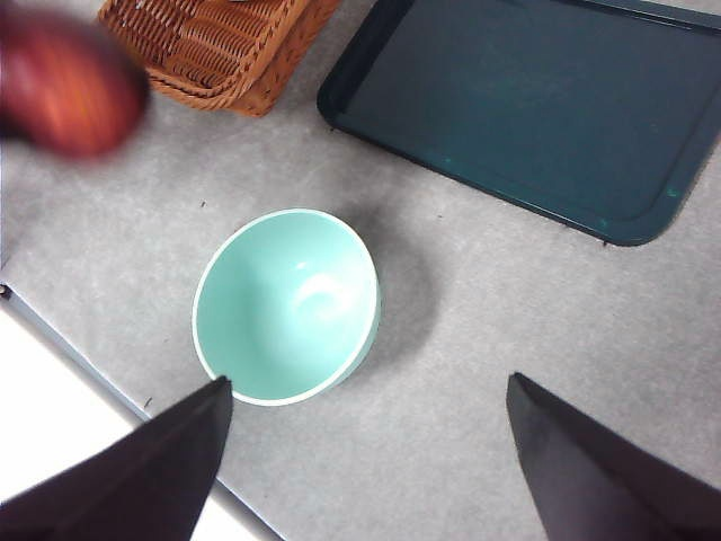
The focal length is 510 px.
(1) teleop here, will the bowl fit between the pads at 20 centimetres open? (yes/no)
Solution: Yes
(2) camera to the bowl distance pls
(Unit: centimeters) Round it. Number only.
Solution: 34
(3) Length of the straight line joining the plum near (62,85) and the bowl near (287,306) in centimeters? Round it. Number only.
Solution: 20
